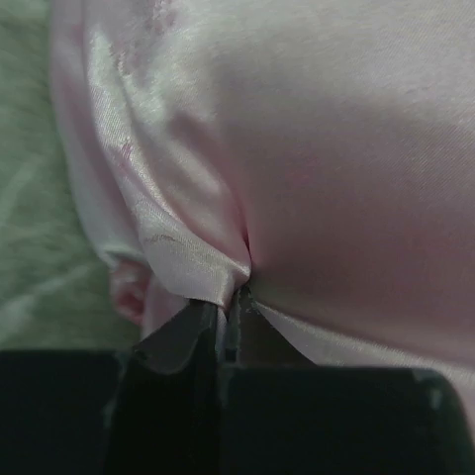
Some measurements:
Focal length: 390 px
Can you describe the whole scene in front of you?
A piece of shiny, pale pink fabric fills most of the view, with creases gathering towards the tips of my dark gripper. A greyish-green surface is visible along the left side.
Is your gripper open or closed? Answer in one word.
Closed
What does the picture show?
Dark gripper fingers are at a gathered fold of shiny pale pink fabric, with a greyish-green surface on the left.
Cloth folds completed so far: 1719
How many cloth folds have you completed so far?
I have completed 1719 cloth folds so far.
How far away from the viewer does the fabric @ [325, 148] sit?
Around 14.2 centimetres.
